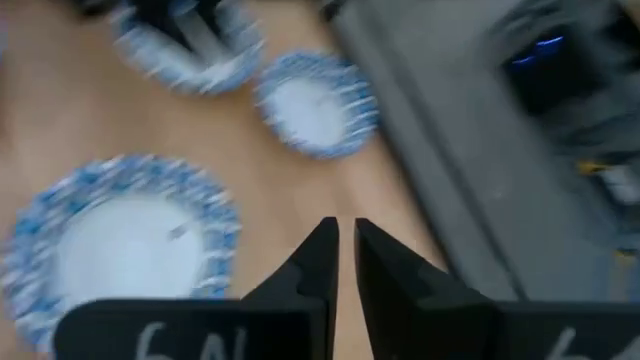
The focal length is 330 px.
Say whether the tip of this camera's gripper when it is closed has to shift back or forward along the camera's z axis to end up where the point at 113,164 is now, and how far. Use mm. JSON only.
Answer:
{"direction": "forward", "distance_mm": 203}

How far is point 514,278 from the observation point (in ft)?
5.668

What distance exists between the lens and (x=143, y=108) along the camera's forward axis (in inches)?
15.99

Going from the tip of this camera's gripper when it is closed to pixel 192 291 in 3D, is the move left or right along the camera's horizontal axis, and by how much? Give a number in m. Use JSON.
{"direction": "left", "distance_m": 0.143}

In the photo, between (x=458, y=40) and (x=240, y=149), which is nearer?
(x=240, y=149)

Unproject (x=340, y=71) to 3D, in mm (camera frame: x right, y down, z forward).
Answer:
(33, -180, 535)

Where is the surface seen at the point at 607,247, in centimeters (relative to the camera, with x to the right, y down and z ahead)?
(198.8, 46.4, 221.7)

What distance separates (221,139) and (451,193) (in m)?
1.557

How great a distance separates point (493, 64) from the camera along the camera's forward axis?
2411mm

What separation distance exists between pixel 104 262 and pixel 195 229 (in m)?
0.089

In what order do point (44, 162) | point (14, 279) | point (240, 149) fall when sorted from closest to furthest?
1. point (14, 279)
2. point (44, 162)
3. point (240, 149)

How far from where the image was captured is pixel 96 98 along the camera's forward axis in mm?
385

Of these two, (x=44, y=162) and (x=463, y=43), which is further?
(x=463, y=43)

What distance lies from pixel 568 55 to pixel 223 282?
2.702 meters

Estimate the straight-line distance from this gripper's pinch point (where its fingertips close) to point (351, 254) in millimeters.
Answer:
366

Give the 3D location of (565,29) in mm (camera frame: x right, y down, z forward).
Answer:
(1664, -1026, 2173)

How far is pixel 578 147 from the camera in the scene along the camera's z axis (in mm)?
2500

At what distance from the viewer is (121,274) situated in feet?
1.037

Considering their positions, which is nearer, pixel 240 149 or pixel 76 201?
pixel 76 201

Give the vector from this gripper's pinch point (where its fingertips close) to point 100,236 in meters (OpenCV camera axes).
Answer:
(-0.229, 0.037, 0.209)

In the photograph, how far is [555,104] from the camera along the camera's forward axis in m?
2.277

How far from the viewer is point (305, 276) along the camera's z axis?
0.065m

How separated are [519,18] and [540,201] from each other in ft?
4.843

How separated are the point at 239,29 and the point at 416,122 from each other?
1499 millimetres

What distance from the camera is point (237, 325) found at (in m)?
0.034

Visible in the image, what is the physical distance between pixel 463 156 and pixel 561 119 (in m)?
1.233

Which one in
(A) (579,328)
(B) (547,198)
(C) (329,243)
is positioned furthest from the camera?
(B) (547,198)
